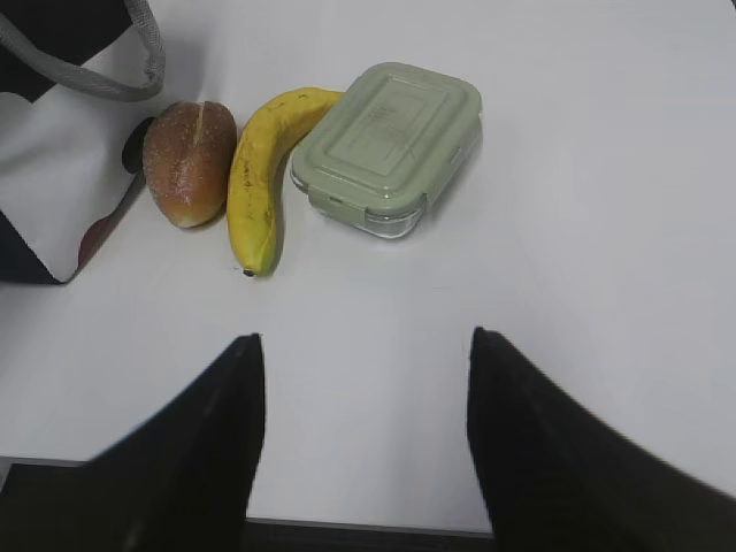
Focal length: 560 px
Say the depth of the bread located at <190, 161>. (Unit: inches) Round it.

It's 16 inches away.

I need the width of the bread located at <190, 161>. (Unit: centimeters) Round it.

roughly 6 centimeters

